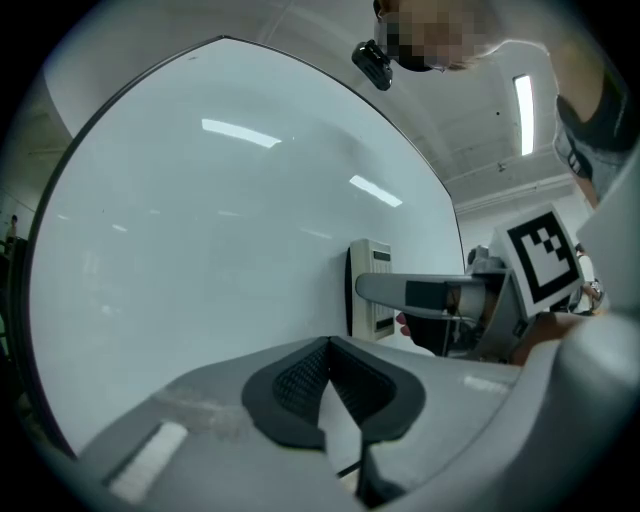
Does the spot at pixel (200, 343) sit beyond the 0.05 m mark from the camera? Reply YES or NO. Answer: YES
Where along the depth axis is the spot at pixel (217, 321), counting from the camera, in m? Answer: 0.132
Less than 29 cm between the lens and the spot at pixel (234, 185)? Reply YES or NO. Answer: YES
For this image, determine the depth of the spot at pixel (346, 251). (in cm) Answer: 23.4
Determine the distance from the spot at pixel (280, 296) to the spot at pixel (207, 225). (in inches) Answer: 4.5
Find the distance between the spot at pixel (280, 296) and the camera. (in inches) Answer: 6.8
